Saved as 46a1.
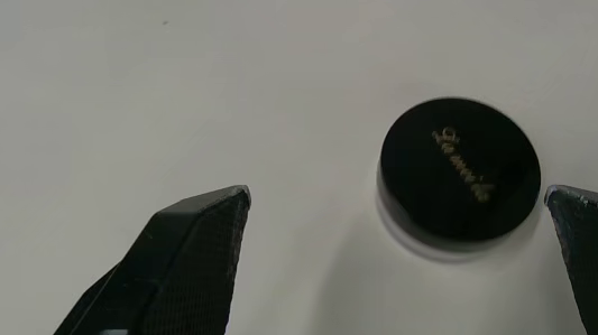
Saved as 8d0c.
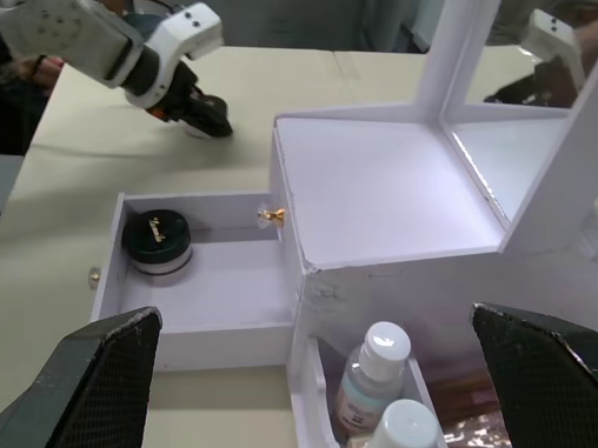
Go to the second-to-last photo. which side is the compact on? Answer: right
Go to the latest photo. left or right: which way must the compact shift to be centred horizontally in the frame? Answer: right
